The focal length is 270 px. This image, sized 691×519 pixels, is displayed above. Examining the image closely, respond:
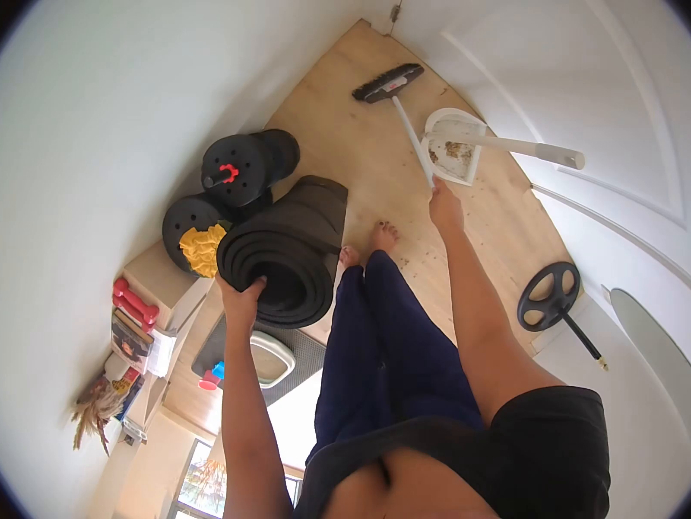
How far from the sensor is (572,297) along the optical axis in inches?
41.78

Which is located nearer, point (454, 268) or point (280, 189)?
point (454, 268)

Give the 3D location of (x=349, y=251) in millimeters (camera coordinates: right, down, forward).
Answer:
(15, -29, 1004)

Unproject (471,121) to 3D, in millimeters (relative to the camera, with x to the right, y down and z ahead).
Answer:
(450, -496, 781)

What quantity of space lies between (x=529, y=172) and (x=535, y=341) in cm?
104.8

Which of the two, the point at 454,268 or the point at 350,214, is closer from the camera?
the point at 454,268

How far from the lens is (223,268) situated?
42.0 centimetres

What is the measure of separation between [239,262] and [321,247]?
0.453 ft

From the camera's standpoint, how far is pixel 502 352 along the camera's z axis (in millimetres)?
241

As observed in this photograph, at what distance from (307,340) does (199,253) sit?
2.612 ft

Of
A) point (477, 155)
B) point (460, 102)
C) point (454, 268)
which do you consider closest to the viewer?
point (454, 268)

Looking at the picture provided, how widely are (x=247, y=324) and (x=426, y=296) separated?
0.902 meters

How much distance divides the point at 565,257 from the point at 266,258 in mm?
1359

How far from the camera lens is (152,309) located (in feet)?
1.744

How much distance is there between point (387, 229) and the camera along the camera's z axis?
1.008 m

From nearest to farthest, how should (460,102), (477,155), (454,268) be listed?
(454,268)
(460,102)
(477,155)

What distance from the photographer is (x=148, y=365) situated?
26.34 inches

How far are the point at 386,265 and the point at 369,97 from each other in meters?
0.566

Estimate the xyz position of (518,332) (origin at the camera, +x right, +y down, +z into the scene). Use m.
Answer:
(0.976, 0.411, 1.230)

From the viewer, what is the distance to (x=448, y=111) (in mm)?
732

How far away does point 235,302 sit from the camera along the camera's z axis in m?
0.406

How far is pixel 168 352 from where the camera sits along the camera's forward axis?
2.077 feet
